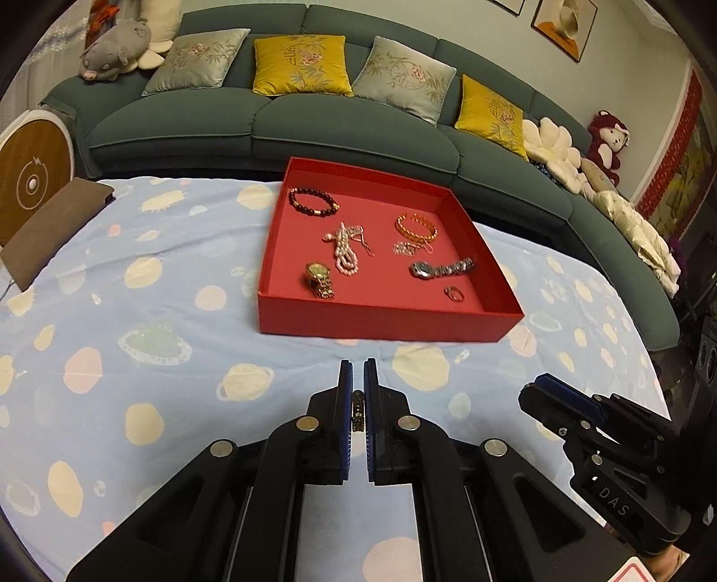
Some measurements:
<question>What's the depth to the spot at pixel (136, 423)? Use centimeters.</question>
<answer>About 13.4 cm</answer>
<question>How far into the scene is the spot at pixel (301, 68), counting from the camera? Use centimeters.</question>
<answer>About 80.5 cm</answer>
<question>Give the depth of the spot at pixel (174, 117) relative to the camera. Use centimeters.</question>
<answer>About 59.8 cm</answer>
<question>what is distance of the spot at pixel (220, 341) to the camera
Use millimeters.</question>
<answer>About 198 mm</answer>
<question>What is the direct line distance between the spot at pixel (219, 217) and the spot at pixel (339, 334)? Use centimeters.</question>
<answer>About 20.2 cm</answer>
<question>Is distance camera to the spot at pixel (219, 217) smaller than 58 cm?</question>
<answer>Yes</answer>
